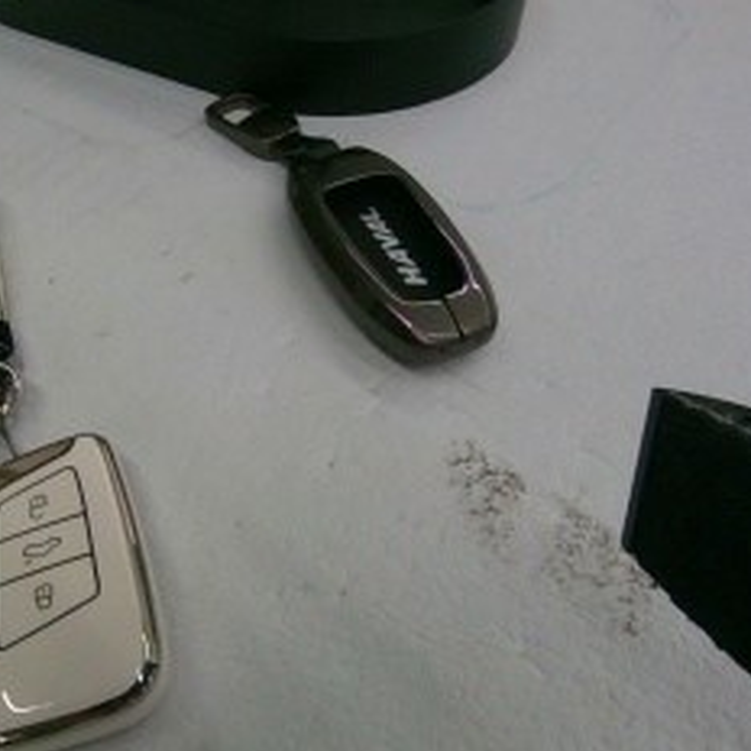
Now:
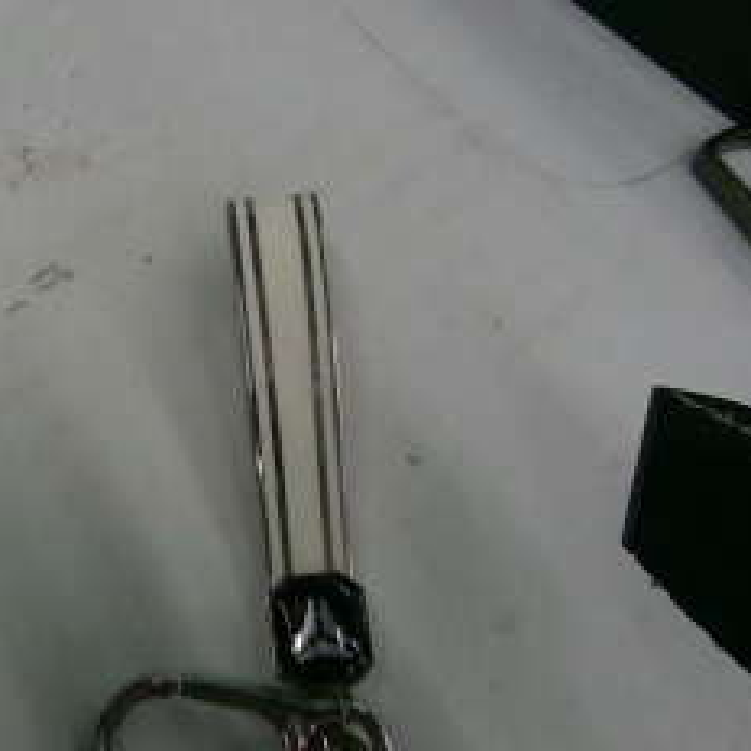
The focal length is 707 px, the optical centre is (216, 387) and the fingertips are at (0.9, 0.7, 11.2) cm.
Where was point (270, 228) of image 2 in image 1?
out of view
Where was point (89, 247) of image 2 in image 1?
out of view
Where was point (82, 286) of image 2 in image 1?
out of view
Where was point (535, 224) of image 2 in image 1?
[120, 167]
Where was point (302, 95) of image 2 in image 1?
out of view
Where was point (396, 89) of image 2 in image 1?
[42, 129]
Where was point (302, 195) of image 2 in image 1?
out of view
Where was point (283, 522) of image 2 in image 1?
out of view
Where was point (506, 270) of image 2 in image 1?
[103, 189]
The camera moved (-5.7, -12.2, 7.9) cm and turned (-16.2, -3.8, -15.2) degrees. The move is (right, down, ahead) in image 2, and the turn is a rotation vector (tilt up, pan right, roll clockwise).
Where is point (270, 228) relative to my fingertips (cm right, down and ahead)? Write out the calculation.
Same point in image 1: out of view, so can't triangulate
Depth ≈ 13.6 cm
Right of the camera = (x - centre x) × depth / focal length = (270 - 216) × 13.6 / 707 = 1.0 cm
Down from the camera = (y - centre y) × depth / focal length = (228 - 387) × 13.6 / 707 = -3.1 cm
Offset = (right, down, depth) - fingertips = (1.0, -3.1, 13.6) - (0.9, 0.7, 11.2) = (0.1, -3.8, 2.4) cm
Between the fingers? no
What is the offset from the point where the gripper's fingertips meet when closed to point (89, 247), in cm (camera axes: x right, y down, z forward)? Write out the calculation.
Same point in image 1: out of view, so can't triangulate
Depth ≈ 15.2 cm
Right of the camera = (x - centre x) × depth / focal length = (89 - 216) × 15.2 / 707 = -2.7 cm
Down from the camera = (y - centre y) × depth / focal length = (247 - 387) × 15.2 / 707 = -3.0 cm
Offset = (right, down, depth) - fingertips = (-2.7, -3.0, 15.2) - (0.9, 0.7, 11.2) = (-3.6, -3.7, 4.0) cm
Between the fingers? no
